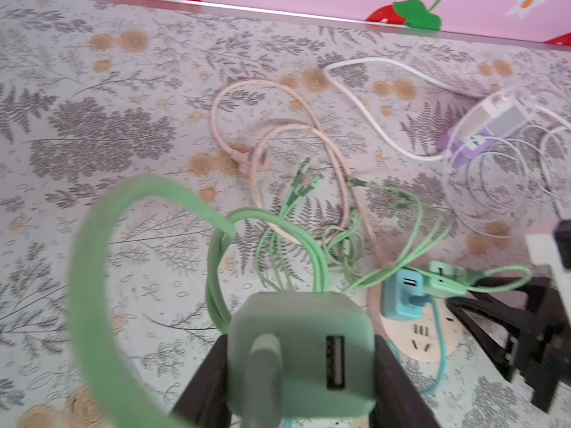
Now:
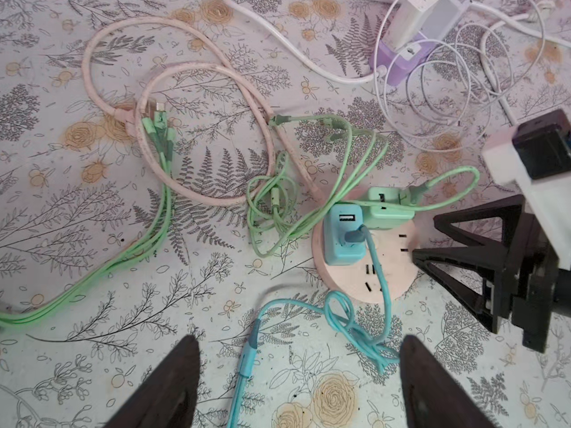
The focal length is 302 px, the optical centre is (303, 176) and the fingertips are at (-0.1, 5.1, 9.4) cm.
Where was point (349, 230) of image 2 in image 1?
[413, 295]
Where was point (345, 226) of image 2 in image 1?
[409, 290]
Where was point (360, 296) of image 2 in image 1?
[405, 350]
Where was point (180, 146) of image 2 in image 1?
[273, 187]
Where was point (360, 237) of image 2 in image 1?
[422, 303]
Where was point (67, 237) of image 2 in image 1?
[181, 243]
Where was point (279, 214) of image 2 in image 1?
[348, 263]
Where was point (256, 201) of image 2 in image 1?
[329, 247]
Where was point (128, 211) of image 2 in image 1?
[227, 232]
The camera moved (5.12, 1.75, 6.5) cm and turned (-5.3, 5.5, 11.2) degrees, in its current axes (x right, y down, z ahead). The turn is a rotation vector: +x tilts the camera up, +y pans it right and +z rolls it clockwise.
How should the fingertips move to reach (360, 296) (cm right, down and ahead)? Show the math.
In image 1: (405, 350)
Lens distortion: small
Without the rotation = (405, 350) rotated by (5.3, -5.5, -11.2) degrees = (397, 292)
Parallax in x = 397 − 360 = 37 px
Pixels from centre = 397 − 303 = 94 px
Depth = (focal length × move right − pixels from centre × move ahead) / parallax = (302 × 5.12 − 94 × 6.5) / 37 = (1546.24 − 611) / 37 = 935.24 / 37 = 25.3 cm
Right of the camera ≈ 4.8 cm
Down from the camera ≈ 9.4 cm
From the fingertips = (right, down, depth) − fingertips = (4.8, 9.4, 25.3) − (-0.1, 5.1, 9.4) = (4.9, 4.3, 15.9) cm
Between the fingers? no
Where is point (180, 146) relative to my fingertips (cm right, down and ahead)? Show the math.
In image 1: (273, 187)
Lens distortion: small
Without the rotation = (273, 187) rotated by (5.3, -5.5, -11.2) degrees = (244, 168)
Parallax in x = 244 − 180 = 64 px
Pixels from centre = 244 − 303 = -59 px
Depth = (focal length × move right − pixels from centre × move ahead) / parallax = (302 × 5.12 − (-59) × 6.5) / 64 = (1546.24 − (-383.5)) / 64 = 1929.74 / 64 = 30.2 cm
Right of the camera ≈ -12.2 cm
Down from the camera ≈ -2.8 cm
From the fingertips = (right, down, depth) − fingertips = (-12.2, -2.8, 30.2) − (-0.1, 5.1, 9.4) = (-12.1, -7.9, 20.8) cm
Between the fingers? no
